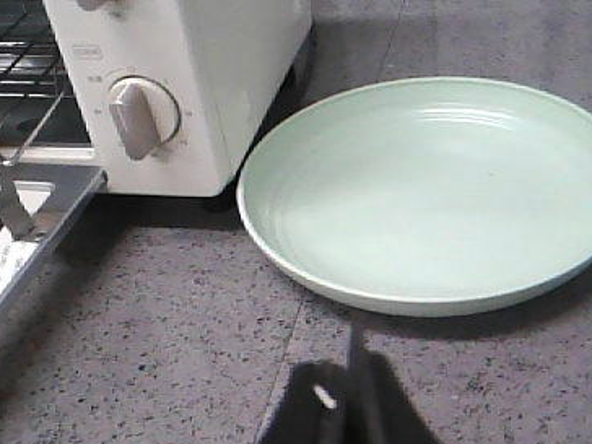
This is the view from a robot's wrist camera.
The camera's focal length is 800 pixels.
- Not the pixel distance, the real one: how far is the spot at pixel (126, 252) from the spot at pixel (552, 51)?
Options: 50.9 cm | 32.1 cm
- 32.1 cm
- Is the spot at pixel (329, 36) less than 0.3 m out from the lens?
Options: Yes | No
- No
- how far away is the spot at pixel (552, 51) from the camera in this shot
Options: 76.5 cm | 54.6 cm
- 54.6 cm
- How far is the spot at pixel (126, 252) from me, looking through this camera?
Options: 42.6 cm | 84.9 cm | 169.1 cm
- 42.6 cm
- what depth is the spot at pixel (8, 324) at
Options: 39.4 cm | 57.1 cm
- 39.4 cm
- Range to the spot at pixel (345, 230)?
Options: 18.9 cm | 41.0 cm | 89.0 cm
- 41.0 cm
